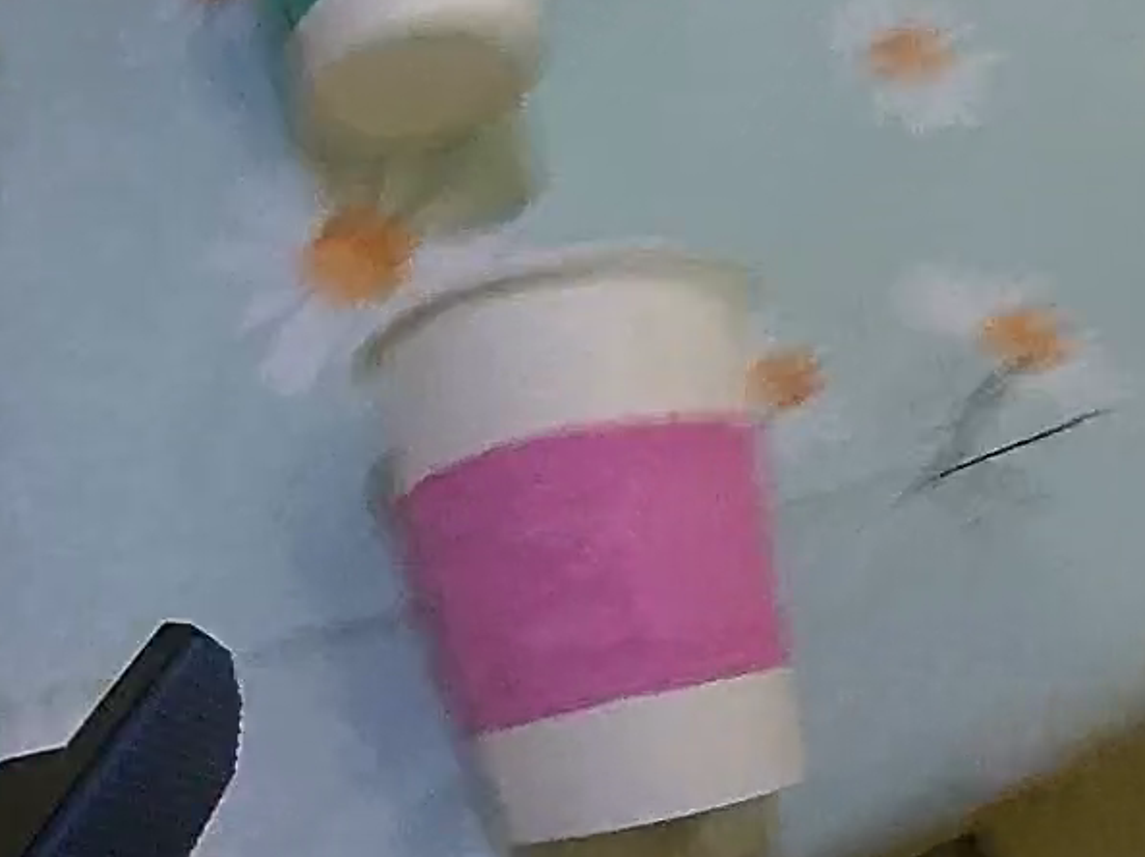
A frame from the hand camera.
What size is the pink-banded paper cup at x=582, y=479 along its longest edge?
Best guess, 92 mm.

gripper aperture needed for the pink-banded paper cup at x=582, y=479?
I'd say 62 mm.

What's the range from the camera to the pink-banded paper cup at x=582, y=479?
184 mm or so.

